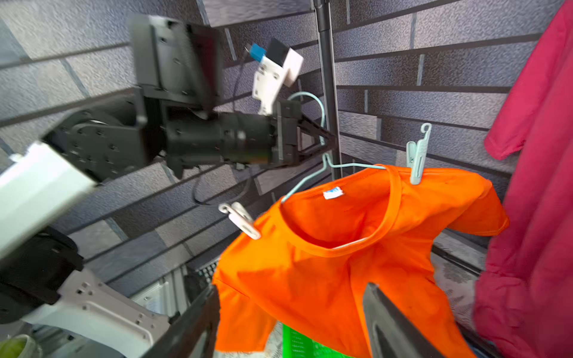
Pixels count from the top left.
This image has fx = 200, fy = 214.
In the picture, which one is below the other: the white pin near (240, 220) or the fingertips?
the fingertips
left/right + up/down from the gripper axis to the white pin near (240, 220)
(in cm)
left by 7.2 cm and down by 8.9 cm
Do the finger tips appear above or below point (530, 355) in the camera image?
above
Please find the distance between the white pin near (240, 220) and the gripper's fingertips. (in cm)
20.5 cm
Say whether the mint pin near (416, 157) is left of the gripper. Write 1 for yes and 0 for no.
0
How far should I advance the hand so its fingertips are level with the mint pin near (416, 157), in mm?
210 mm
